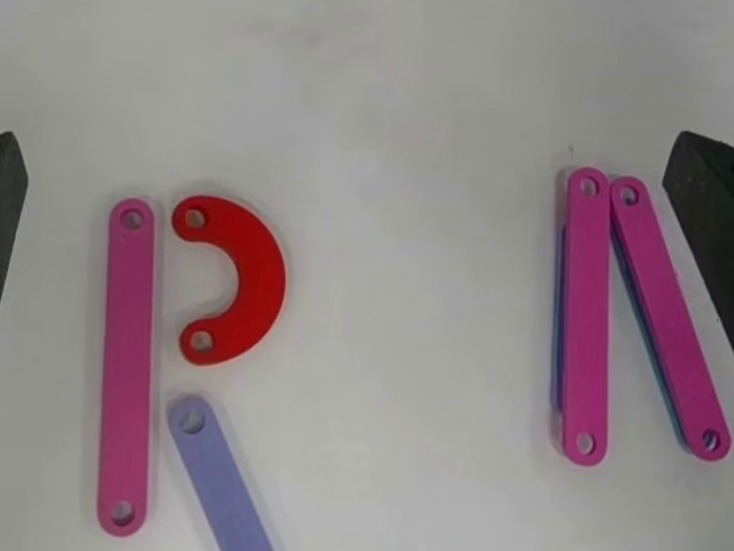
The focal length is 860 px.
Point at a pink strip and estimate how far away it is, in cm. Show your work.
Position in the image: (132, 231)
Endpoints: (121, 536), (135, 199)
Size in pixels = sqrt((135 - 121)^2 + (536 - 199)^2) = 337 px
Actual size: about 12.9 cm
Distance = focal length * actual size / size in pixels = 860 * 12.9 / 337 = 32.9 cm
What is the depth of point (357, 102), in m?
0.39
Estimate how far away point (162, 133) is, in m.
0.36
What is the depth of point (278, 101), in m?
0.38
